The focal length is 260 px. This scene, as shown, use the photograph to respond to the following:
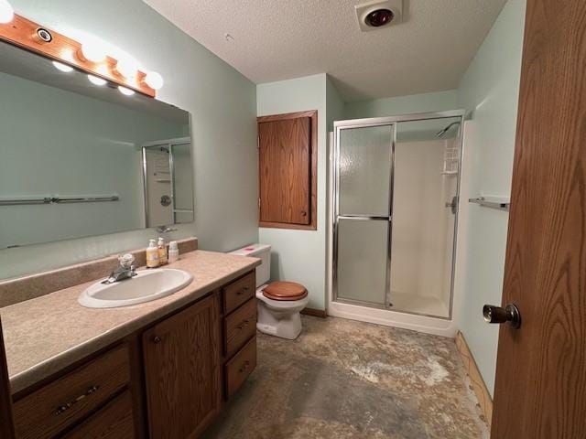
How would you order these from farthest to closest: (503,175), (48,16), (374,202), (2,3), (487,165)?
(374,202) > (487,165) > (503,175) > (48,16) > (2,3)

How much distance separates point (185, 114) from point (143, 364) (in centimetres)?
147

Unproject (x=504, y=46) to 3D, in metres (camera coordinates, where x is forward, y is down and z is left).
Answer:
(1.42, -0.96, -1.17)

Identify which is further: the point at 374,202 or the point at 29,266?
the point at 374,202

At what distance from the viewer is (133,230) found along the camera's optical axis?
141 centimetres

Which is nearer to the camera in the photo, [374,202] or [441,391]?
[441,391]

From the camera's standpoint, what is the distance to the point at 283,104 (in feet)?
8.09

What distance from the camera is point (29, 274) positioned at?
1.01 meters

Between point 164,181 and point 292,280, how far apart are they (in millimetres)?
1574

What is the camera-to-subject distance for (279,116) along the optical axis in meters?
2.47

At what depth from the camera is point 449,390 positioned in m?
1.61

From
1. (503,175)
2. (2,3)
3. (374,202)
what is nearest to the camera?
(2,3)

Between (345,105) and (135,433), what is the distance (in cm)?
332

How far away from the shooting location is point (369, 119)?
2311 mm

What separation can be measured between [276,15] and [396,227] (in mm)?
2382

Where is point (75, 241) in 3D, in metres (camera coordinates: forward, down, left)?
(1.17, 0.10, 1.00)

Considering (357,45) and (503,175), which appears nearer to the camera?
(503,175)

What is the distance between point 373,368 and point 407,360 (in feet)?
0.97

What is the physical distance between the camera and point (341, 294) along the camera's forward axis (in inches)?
104

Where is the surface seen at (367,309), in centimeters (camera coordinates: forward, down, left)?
(247, 87, -72)

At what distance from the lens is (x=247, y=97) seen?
7.91 ft

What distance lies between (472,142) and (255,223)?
6.50 ft

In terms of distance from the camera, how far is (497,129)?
1469 mm
